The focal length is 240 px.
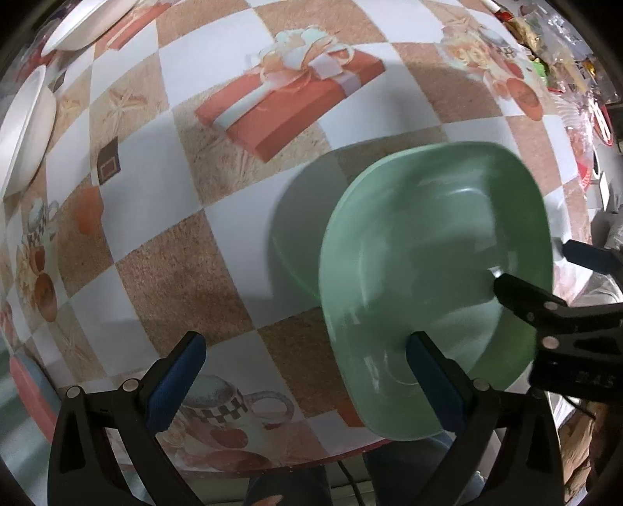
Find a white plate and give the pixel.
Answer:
[78,27]

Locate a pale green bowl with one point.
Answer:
(428, 249)

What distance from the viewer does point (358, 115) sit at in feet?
0.35

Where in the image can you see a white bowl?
(27, 129)
